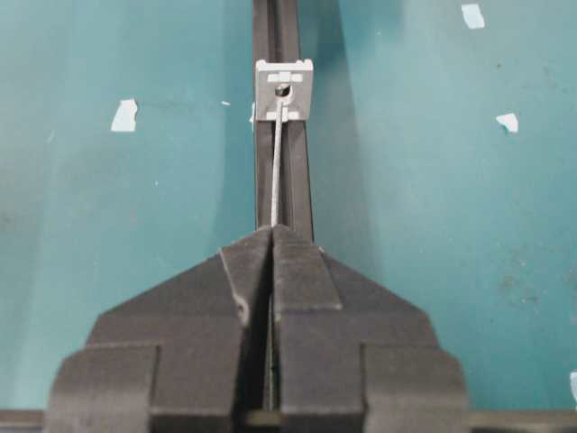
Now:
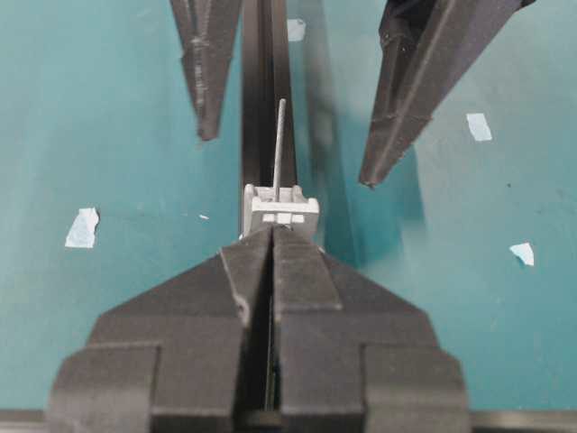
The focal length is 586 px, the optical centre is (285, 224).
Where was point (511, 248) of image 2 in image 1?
[497, 118]
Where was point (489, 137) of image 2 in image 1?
[482, 24]
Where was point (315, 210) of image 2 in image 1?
[311, 68]
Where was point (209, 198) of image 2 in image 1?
[230, 88]
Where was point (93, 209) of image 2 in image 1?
[132, 100]
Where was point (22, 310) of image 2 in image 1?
[82, 181]
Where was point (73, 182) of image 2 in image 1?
[114, 80]
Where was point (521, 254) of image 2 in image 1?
[506, 123]
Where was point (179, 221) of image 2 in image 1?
[205, 107]
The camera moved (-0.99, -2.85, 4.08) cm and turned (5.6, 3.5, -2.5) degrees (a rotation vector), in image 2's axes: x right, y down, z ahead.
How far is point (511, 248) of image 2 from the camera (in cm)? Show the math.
In image 1: (497, 118)
Lens distortion: small
Corrected for the turn = (497, 118) rotated by (-5.6, -3.5, 2.5) degrees = (458, 186)
Disparity in y = 186 - 248 = -62 px
Pixels from centre = 186 - 224 = -38 px
Depth = (focal length * move down - pixels from centre * move ahead) / disparity = (586 * (-2.85) - (-38) * 4.08) / (-62) = (-1670.1 - (-155.04)) / (-62) = -1515.06 / (-62) = 24.4 cm
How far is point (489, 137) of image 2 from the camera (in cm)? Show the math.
In image 1: (482, 24)
Lens distortion: small
Corrected for the turn = (482, 24) rotated by (-5.6, -3.5, 2.5) degrees = (445, 97)
Disparity in x = 445 - 489 = -44 px
Pixels from centre = 445 - 285 = 160 px
Depth = (focal length * move right - pixels from centre * move ahead) / disparity = (586 * (-0.99) - 160 * 4.08) / (-44) = (-580.14 - 652.8) / (-44) = -1232.94 / (-44) = 28.0 cm
